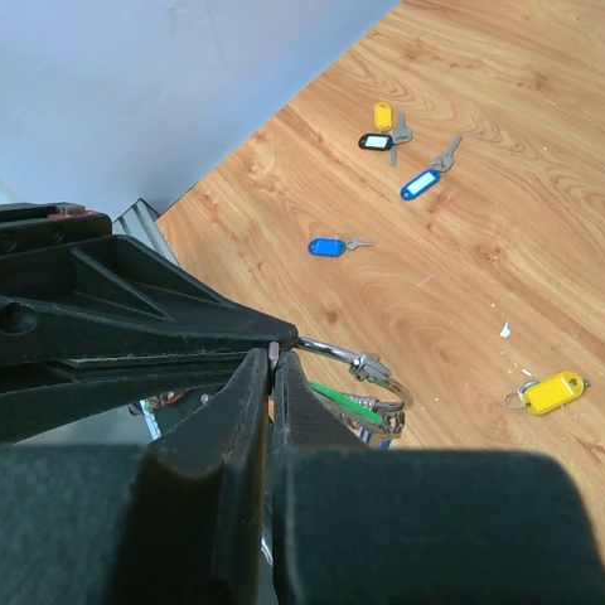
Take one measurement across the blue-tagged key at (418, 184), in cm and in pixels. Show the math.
Physical size ≈ 4.7 cm
Edges: (402, 196), (437, 171)
Size in the image = √((437 − 402)² + (196 − 171)²) = 43 px
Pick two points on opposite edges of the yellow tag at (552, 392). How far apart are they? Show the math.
Physical size ≈ 4.8 cm
Edges: (525, 405), (581, 379)
Size in the image = √((581 − 525)² + (405 − 379)²) = 62 px
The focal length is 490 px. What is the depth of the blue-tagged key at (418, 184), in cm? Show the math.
Depth = focal length × physical size ÷ size in the image = 490 × 4.7 ÷ 43 = 53.6 cm
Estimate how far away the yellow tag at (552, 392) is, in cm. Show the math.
Depth = focal length × physical size ÷ size in the image = 490 × 4.8 ÷ 62 = 37.9 cm
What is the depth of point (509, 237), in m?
0.478
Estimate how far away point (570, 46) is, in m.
0.549
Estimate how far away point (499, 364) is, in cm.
42.7
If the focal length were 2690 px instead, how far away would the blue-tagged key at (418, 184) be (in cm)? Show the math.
Depth = focal length × physical size ÷ size in the image = 2690 × 4.7 ÷ 43 = 294.0 cm
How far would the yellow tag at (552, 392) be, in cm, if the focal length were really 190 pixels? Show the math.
Depth = focal length × physical size ÷ size in the image = 190 × 4.8 ÷ 62 = 14.7 cm
